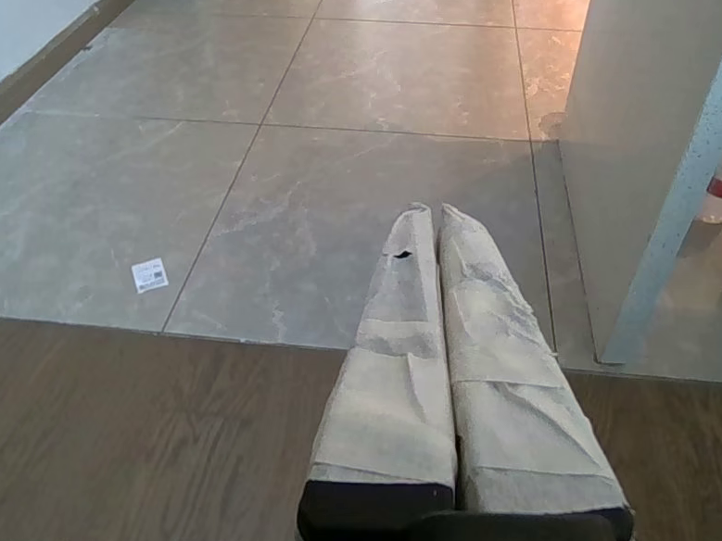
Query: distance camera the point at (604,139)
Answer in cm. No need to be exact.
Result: That's 97 centimeters.
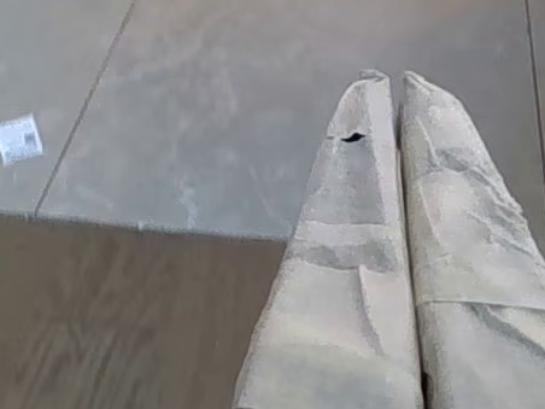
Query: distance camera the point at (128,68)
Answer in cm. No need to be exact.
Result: That's 115 centimeters.
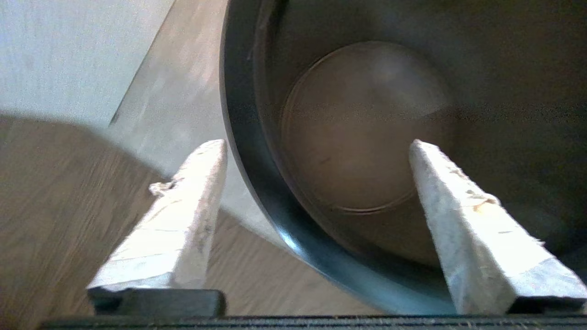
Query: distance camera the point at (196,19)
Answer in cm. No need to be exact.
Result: That's 45 centimeters.
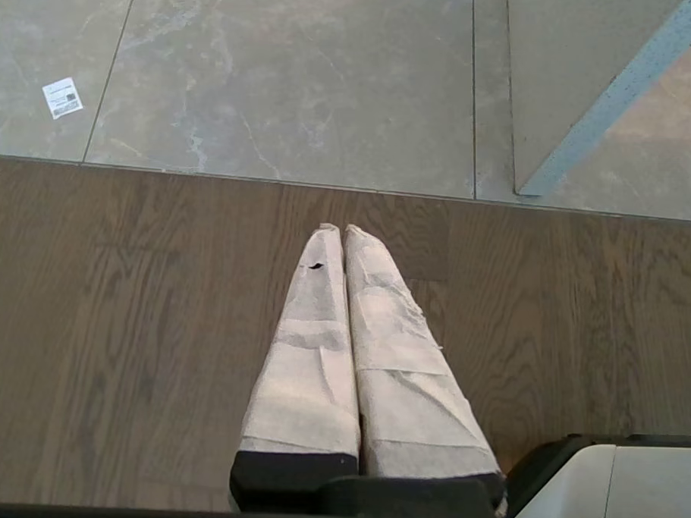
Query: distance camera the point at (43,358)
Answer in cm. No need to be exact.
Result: That's 65 centimeters.
